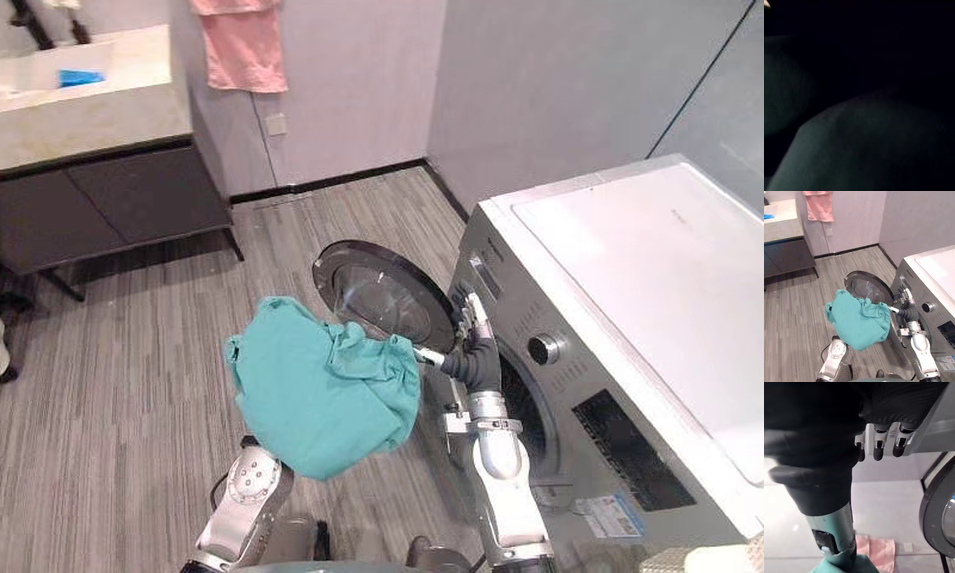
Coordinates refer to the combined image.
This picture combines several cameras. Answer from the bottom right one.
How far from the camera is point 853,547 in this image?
4.11 inches

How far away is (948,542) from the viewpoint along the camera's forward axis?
0.380 metres

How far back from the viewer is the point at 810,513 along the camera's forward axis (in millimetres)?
83

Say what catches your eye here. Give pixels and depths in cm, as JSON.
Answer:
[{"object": "teal cloth", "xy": [843, 566], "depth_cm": 15.1}]

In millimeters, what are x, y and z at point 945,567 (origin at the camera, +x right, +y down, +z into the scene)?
(855, 894, 1122)

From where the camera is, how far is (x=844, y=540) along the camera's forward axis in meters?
0.095

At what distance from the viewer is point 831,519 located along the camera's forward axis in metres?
0.084

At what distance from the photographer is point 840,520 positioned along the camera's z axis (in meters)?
0.086

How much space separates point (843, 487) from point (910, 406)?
0.058 m

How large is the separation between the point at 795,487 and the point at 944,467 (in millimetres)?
349

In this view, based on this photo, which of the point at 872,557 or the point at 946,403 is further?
the point at 872,557

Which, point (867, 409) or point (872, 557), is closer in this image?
point (867, 409)

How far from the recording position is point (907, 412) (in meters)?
0.068

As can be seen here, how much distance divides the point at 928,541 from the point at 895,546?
3.445ft

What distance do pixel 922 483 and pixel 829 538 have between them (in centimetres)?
174.1

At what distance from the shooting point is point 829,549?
9.8cm

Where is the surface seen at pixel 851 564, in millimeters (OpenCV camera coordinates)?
(-11, 114, 153)

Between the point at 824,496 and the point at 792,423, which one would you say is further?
the point at 824,496
